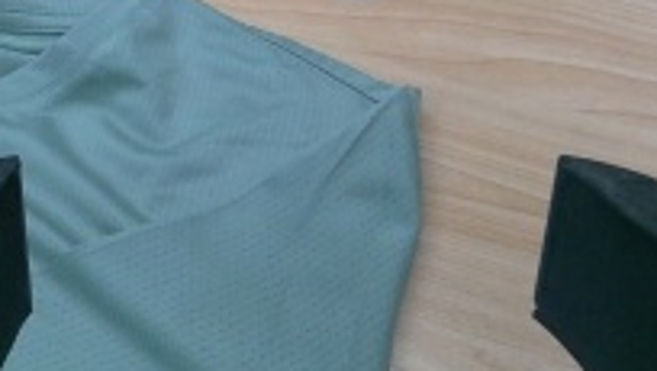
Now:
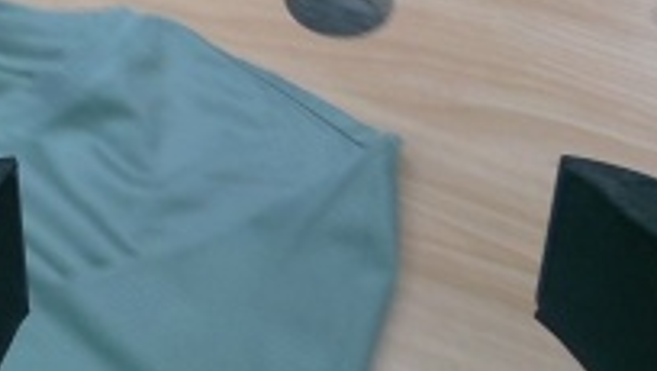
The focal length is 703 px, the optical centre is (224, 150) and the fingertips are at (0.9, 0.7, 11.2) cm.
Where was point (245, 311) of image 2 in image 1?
[261, 272]
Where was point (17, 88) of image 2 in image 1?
[26, 66]
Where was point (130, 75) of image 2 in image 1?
[139, 47]
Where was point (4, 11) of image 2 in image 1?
out of view
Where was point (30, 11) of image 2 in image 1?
out of view
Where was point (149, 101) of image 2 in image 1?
[159, 71]
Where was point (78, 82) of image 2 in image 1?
[87, 56]
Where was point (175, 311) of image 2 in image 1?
[188, 275]
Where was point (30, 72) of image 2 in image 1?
[39, 50]
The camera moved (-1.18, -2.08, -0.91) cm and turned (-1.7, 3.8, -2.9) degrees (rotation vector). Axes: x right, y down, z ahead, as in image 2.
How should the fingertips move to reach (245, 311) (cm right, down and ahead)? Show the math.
Same point in image 1: (261, 272)
Lens distortion: small
Corrected for the turn = (261, 272) rotated by (1.7, -3.8, 2.9) degrees = (209, 251)
Parallax in y = 251 - 311 = -60 px
Pixels from centre = 251 - 150 = 101 px
Depth = (focal length · move down - pixels from centre · move ahead) / parallax = (703 · (-2.08) - 101 · (-0.91)) / (-60) = (-1462.24 - (-91.91)) / (-60) = -1370.33 / (-60) = 22.8 cm
Right of the camera = (x - centre x) · depth / focal length = (245 - 224) · 22.8 / 703 = 0.7 cm
Down from the camera = (y - centre y) · depth / focal length = (311 - 150) · 22.8 / 703 = 5.2 cm
From the fingertips = (right, down, depth) - fingertips = (0.7, 5.2, 22.8) - (0.9, 0.7, 11.2) = (-0.2, 4.5, 11.6) cm
Between the fingers? no
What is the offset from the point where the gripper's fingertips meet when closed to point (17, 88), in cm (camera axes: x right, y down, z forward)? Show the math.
Same point in image 1: (26, 66)
Lens distortion: small
Corrected for the turn = (26, 66) rotated by (1.7, -3.8, 2.9) degrees = (-21, 31)
Parallax in y = 31 - 88 = -57 px
Pixels from centre = 31 - 150 = -119 px
Depth = (focal length · move down - pixels from centre · move ahead) / parallax = (703 · (-2.08) - (-119) · (-0.91)) / (-57) = (-1462.24 - 108.29) / (-57) = -1570.53 / (-57) = 27.6 cm
Right of the camera = (x - centre x) · depth / focal length = (17 - 224) · 27.6 / 703 = -8.1 cm
Down from the camera = (y - centre y) · depth / focal length = (88 - 150) · 27.6 / 703 = -2.4 cm
From the fingertips = (right, down, depth) - fingertips = (-8.1, -2.4, 27.6) - (0.9, 0.7, 11.2) = (-9.0, -3.1, 16.4) cm
Between the fingers? no
